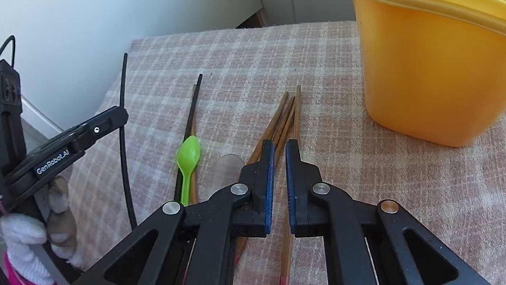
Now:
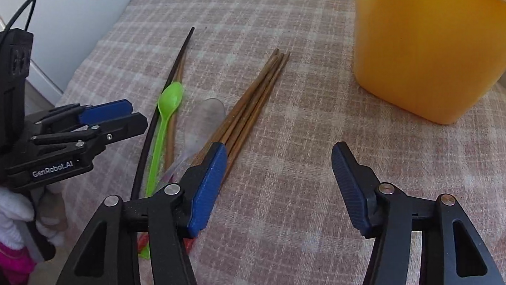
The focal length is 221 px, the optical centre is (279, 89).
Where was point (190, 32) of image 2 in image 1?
[198, 80]
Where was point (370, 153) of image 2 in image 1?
[389, 189]
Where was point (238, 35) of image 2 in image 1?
[245, 79]
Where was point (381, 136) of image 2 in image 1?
[399, 171]
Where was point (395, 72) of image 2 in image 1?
[407, 110]
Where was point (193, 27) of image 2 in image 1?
[200, 74]
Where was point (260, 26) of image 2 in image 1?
[265, 67]
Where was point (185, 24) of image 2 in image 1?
[190, 71]
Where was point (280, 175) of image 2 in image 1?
hidden
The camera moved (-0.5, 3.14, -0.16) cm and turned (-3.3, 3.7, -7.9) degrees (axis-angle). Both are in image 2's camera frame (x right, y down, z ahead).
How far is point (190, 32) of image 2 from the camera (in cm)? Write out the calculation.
Match in image 1: (198, 80)
Lens distortion: too large to triangulate
Depth by eye ≈ 26.5 cm
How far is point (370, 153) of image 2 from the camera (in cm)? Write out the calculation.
Match in image 1: (389, 189)
Lens distortion: too large to triangulate
Depth by eye ≈ 15.6 cm
